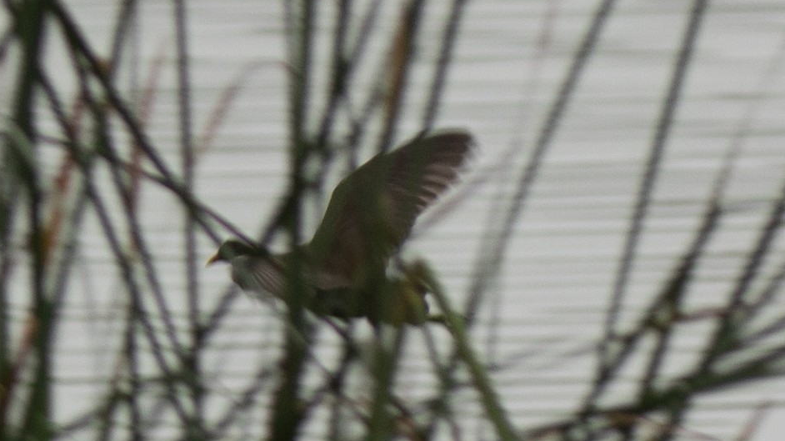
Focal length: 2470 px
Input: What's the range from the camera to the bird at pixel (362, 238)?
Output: approx. 1.88 m
